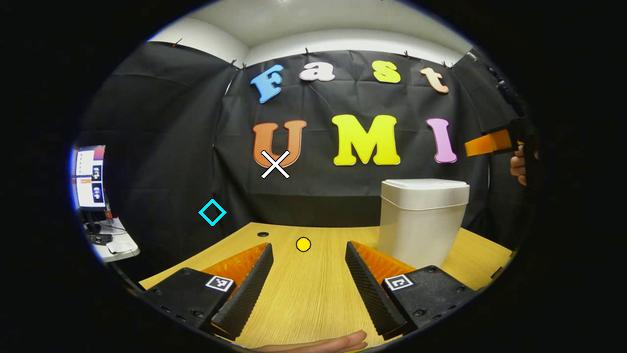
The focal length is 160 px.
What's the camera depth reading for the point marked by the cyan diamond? 31.1 inches
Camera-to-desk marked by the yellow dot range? 21.2 inches
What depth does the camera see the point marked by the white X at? 30.9 inches
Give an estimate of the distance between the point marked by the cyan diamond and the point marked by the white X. 20.1 inches
